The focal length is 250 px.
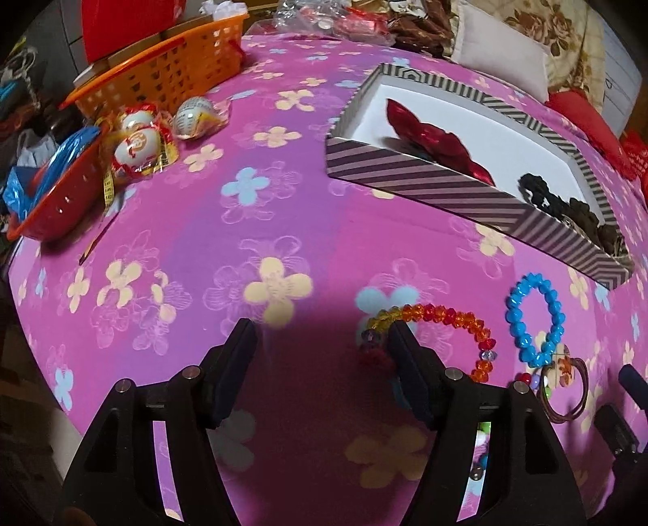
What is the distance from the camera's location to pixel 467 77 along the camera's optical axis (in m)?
0.363

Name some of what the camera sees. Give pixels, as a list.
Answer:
- red bowl [56, 202]
- orange bracelet [449, 319]
- orange basket [161, 76]

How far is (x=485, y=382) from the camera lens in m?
0.106

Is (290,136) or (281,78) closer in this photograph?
(290,136)

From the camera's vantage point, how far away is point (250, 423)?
0.335 ft

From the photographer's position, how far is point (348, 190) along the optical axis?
17.3 cm

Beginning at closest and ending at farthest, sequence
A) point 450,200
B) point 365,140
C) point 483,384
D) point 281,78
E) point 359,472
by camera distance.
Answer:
point 483,384 → point 359,472 → point 450,200 → point 365,140 → point 281,78

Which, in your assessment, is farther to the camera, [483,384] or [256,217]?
[256,217]

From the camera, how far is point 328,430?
0.329 ft

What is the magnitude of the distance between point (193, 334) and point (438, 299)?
141 millimetres

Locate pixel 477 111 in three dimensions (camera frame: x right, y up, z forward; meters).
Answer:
(0.215, 0.211, 0.244)

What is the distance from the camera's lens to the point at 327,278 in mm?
140

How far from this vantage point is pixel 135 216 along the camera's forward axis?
17.0cm

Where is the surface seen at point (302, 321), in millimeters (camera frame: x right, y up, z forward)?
(-10, -30, 128)

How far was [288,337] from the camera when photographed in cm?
12.4

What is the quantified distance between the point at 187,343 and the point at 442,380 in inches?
4.99

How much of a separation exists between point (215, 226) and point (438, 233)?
0.498ft

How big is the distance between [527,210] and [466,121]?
182mm
